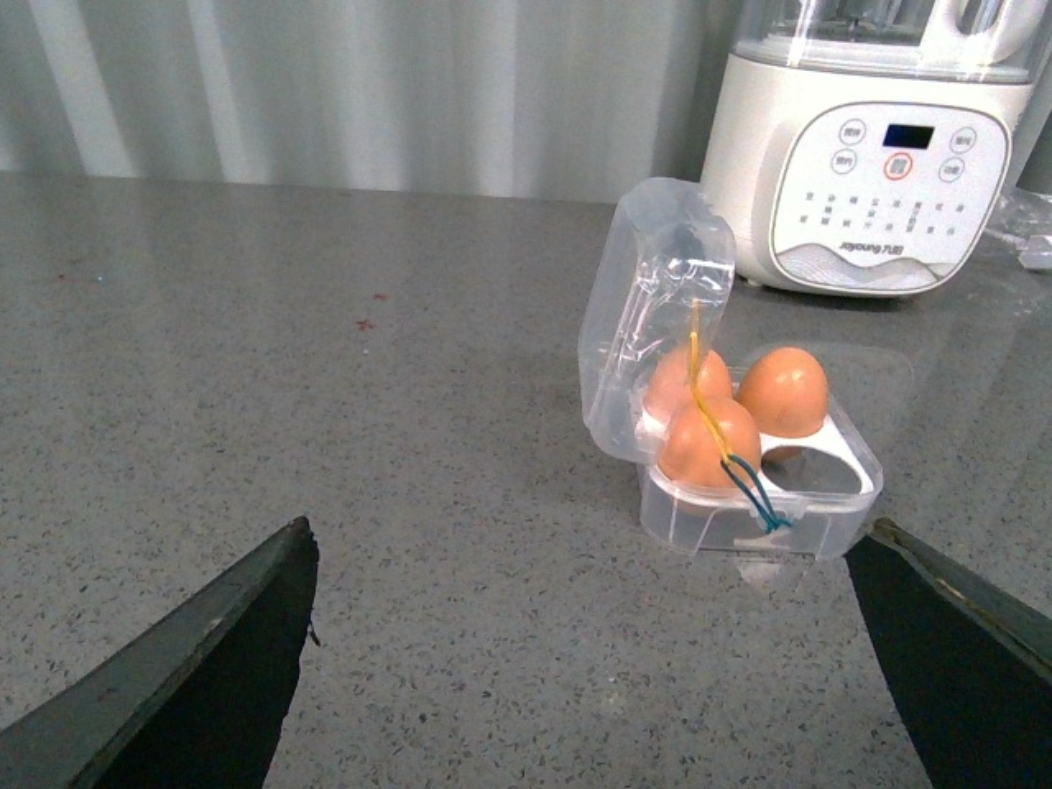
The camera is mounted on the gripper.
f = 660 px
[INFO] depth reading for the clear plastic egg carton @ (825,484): 10.5 inches.
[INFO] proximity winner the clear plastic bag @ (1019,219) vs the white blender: The white blender.
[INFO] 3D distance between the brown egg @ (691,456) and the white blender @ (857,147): 12.3 inches.
